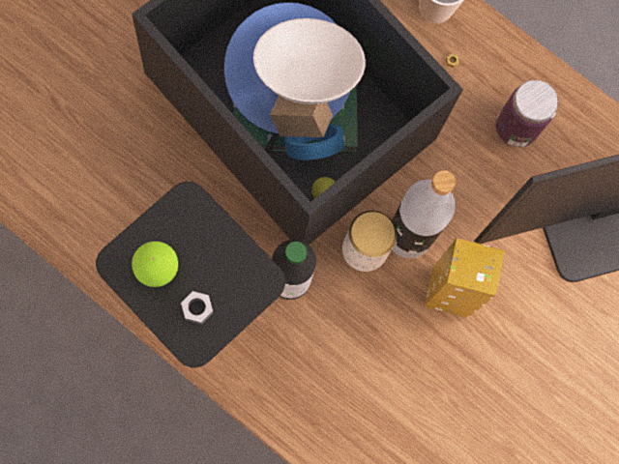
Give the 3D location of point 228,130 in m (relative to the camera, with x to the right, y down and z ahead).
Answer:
(-0.118, -0.148, 1.531)

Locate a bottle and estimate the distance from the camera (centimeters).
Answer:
(424, 215), 149.4 centimeters

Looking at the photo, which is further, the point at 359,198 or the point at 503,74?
the point at 503,74

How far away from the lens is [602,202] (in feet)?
5.025

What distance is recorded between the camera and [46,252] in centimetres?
165.9

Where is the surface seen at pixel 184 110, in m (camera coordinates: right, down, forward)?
(-0.202, -0.196, 1.689)

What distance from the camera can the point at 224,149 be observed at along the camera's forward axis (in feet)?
5.367

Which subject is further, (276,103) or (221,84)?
(221,84)

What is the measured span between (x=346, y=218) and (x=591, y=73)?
114.7 centimetres

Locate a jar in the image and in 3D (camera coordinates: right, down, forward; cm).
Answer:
(526, 113), at (34.1, -18.6, 164.0)

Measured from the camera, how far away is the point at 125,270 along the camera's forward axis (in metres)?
1.456

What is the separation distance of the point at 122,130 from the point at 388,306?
52.2cm

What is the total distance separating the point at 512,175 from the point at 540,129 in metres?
0.104

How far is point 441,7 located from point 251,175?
434 millimetres

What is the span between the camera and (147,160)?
5.604ft

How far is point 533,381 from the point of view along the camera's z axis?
1.659m

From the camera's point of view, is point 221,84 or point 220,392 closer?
point 220,392

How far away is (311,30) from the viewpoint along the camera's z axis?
1.619 meters

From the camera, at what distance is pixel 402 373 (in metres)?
1.648
